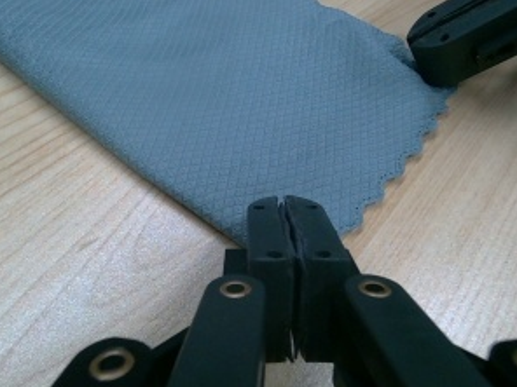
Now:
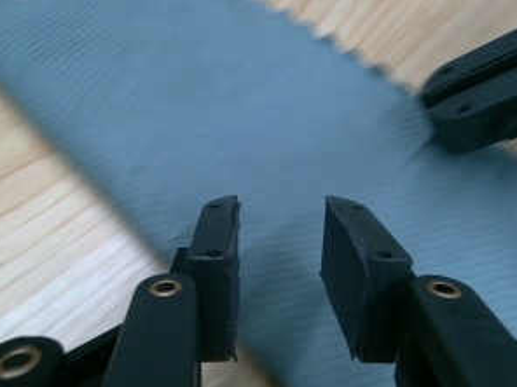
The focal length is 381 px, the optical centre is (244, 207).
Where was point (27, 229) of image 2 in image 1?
out of view
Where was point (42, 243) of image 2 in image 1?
out of view
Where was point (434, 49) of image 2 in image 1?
out of view
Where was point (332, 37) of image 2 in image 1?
out of view
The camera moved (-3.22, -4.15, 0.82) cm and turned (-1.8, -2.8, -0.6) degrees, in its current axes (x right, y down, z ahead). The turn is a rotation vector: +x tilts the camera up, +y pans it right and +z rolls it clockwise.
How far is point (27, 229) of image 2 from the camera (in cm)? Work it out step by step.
In image 1: out of view, so can't triangulate
Estimated depth ≈ 12.2 cm
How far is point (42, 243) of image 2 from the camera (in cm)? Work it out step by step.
In image 1: out of view, so can't triangulate
Estimated depth ≈ 12.0 cm
